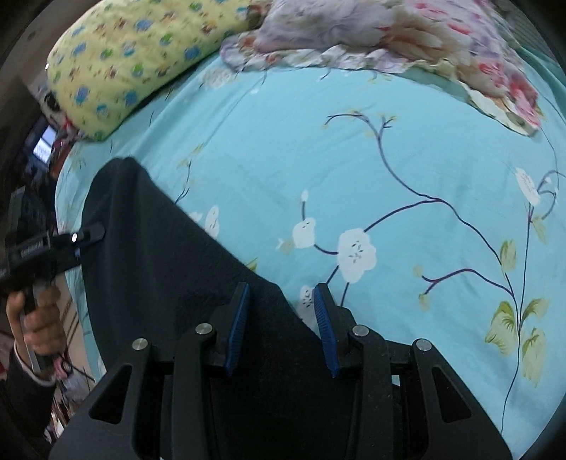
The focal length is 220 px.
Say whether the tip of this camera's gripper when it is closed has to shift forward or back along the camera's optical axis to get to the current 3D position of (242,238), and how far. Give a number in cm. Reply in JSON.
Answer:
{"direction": "forward", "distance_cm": 2.1}

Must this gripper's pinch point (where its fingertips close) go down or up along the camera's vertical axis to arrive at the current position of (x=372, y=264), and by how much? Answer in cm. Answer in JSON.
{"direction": "up", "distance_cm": 1.9}

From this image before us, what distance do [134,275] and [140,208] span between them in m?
0.065

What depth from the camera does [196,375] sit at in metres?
0.053

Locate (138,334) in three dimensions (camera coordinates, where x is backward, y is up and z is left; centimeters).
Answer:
(-12.9, -7.8, 11.1)

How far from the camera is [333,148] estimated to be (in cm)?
15.4

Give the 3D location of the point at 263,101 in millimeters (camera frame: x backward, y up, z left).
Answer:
(-209, 146, 19)

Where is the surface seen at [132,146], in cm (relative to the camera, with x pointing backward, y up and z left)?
(-27.9, 14.6, 24.6)

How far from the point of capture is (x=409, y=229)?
0.374 feet

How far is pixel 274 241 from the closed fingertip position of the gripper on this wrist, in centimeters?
3.4

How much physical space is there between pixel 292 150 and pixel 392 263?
0.113 m

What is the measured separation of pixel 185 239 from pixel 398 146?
170 millimetres

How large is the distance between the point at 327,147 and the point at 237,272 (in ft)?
0.369

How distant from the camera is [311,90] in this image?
19.1 centimetres

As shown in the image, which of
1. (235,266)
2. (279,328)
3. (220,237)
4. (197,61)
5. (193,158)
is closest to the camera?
(279,328)

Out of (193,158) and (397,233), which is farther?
(193,158)

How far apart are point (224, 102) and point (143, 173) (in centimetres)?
13.6

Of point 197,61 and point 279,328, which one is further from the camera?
point 197,61

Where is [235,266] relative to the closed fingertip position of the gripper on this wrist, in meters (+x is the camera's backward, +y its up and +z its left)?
(0.000, 0.017, 0.029)

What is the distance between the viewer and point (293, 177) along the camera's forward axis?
0.156 metres

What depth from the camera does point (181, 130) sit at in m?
0.246

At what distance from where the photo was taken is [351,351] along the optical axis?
0.232 feet

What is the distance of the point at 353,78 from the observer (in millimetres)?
178

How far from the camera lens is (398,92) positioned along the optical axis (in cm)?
15.2

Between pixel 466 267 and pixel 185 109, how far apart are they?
1.179ft

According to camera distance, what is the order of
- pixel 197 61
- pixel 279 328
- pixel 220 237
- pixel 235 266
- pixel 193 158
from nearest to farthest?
pixel 279 328 < pixel 235 266 < pixel 220 237 < pixel 193 158 < pixel 197 61

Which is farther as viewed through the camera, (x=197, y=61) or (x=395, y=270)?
(x=197, y=61)
